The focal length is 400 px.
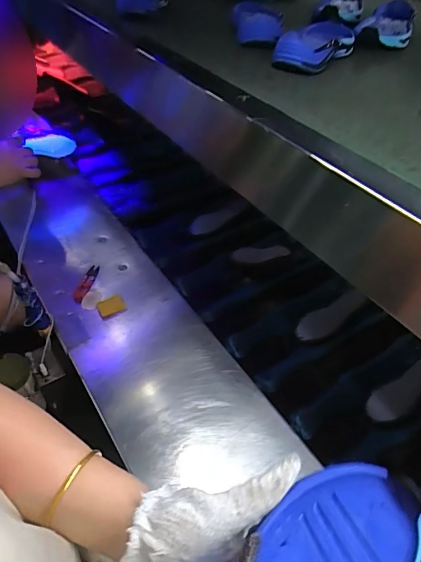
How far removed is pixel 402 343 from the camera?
769 millimetres

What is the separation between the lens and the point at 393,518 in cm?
24.1

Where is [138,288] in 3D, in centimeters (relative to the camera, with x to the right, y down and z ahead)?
(-15.0, 1.6, 82.4)

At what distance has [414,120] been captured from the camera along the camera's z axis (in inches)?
17.49

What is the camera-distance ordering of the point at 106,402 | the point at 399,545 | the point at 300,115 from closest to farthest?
1. the point at 399,545
2. the point at 300,115
3. the point at 106,402

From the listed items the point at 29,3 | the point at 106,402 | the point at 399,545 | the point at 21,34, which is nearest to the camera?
the point at 399,545

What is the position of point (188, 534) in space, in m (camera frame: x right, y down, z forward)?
(-0.014, 0.161, 0.252)

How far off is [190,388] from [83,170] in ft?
2.719

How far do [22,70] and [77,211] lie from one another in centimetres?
46.0

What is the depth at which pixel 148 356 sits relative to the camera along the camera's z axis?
2.327 feet

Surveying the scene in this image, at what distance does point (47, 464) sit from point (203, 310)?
567 millimetres

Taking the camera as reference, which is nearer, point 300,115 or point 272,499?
point 272,499

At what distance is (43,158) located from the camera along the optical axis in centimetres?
99.9

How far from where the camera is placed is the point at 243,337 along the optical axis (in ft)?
2.608

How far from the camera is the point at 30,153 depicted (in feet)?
2.924

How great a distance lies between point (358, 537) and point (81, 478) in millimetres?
192

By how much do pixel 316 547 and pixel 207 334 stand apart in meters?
0.515

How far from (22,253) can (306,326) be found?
638mm

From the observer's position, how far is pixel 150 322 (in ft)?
2.516

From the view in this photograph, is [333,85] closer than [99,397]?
Yes

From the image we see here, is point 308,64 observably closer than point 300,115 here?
No

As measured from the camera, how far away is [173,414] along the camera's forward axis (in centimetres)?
63.3

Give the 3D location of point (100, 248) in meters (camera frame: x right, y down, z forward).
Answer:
(-0.253, -0.075, 0.908)
